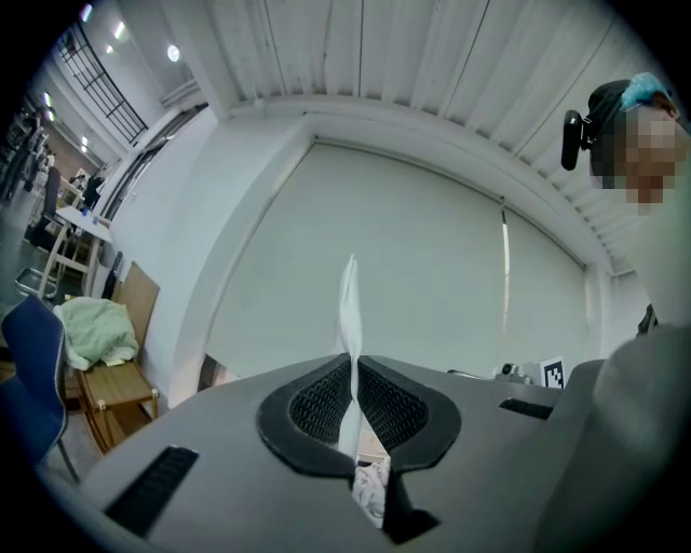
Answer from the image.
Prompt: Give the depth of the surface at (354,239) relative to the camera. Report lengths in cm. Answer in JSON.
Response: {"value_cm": 90.4}

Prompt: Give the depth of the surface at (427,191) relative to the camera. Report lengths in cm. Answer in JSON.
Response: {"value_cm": 101.0}

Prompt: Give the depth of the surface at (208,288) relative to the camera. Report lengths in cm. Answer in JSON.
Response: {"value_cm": 71.8}

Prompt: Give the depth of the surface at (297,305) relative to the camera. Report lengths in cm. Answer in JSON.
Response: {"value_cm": 80.9}

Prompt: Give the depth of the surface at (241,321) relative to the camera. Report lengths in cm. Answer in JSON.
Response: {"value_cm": 77.9}

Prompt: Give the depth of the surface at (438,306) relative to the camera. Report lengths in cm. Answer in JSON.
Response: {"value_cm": 81.2}

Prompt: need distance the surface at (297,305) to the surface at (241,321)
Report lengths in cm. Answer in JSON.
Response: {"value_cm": 34.1}

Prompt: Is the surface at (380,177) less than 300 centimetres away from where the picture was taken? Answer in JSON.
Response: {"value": true}

